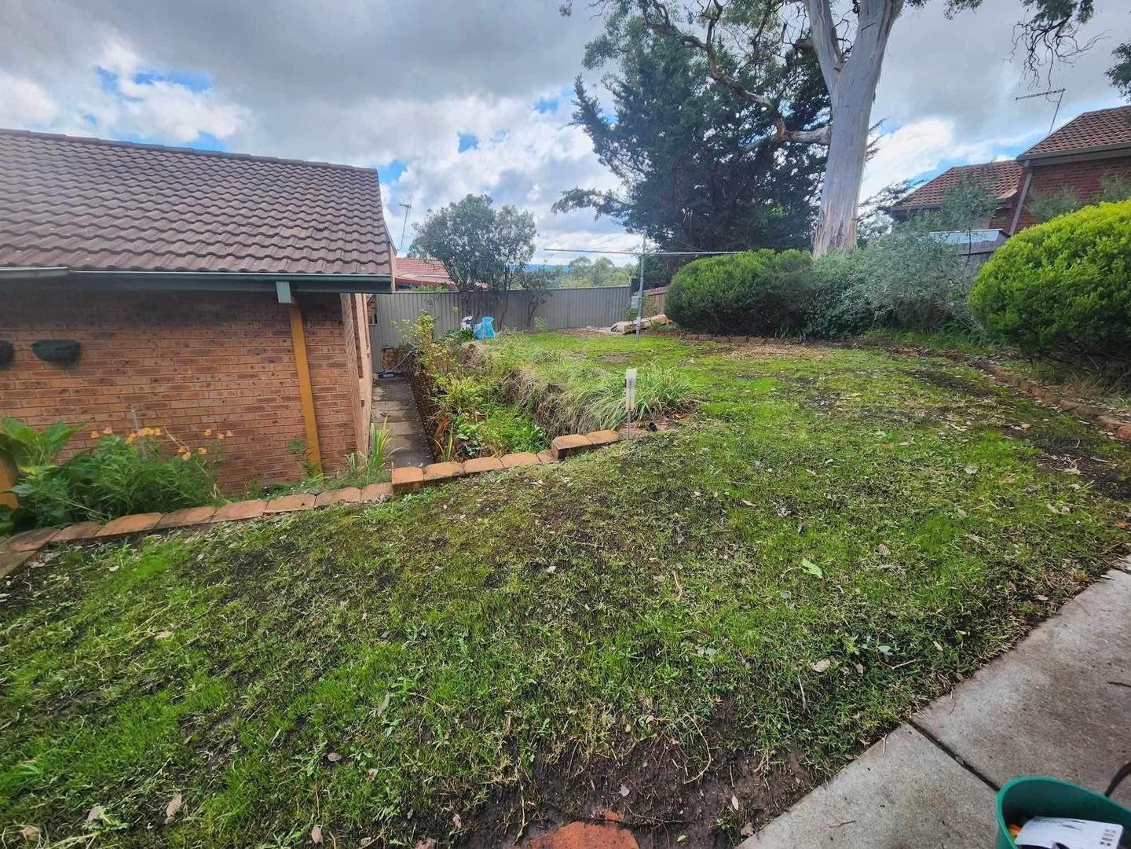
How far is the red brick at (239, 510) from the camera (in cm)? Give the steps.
Edges: (214, 515), (266, 509)
Physical size ~ 31.1 cm
Size in the image = sqrt((266 - 214)**2 + (515 - 509)**2) = 52 px
Focal length ~ 450 px
Distance from the camera = focal length * physical size / size in the image = 450 * 31.1 / 52 = 269.1 cm
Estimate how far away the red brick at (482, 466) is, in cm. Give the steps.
Edges: (463, 467), (501, 462)
Physical size ~ 27.2 cm
Size in the image = sqrt((501 - 463)**2 + (467 - 462)**2) = 38 px
Distance from the camera = focal length * physical size / size in the image = 450 * 27.2 / 38 = 322.1 cm
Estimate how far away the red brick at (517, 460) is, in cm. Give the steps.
Edges: (501, 462), (538, 457)
Physical size ~ 27.9 cm
Size in the image = sqrt((538 - 501)**2 + (462 - 457)**2) = 37 px
Distance from the camera = focal length * physical size / size in the image = 450 * 27.9 / 37 = 339.3 cm
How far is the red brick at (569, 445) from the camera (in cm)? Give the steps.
Edges: (552, 450), (588, 438)
Physical size ~ 29.1 cm
Size in the image = sqrt((588 - 552)**2 + (450 - 438)**2) = 38 px
Distance from the camera = focal length * physical size / size in the image = 450 * 29.1 / 38 = 344.6 cm
